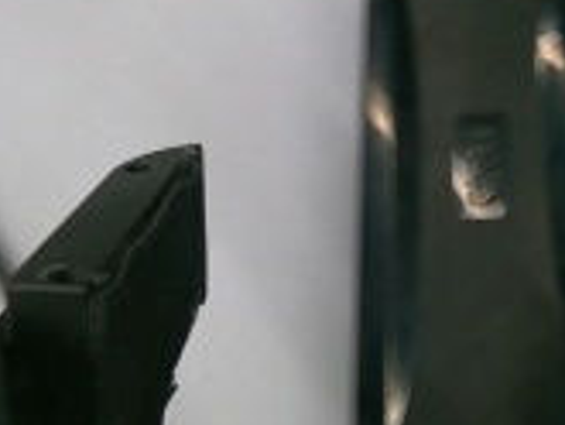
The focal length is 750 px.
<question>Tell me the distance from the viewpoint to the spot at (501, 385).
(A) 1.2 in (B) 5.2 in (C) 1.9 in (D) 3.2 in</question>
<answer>B</answer>
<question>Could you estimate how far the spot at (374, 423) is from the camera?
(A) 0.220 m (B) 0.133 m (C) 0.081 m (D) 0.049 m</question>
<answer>B</answer>
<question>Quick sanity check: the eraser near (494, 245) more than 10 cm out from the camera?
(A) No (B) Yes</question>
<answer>B</answer>
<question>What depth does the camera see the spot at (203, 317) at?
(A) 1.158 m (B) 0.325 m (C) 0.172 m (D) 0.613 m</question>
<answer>C</answer>
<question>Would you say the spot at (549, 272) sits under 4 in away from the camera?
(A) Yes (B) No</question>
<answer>B</answer>
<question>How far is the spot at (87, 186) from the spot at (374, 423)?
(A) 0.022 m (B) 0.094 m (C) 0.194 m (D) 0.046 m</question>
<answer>B</answer>
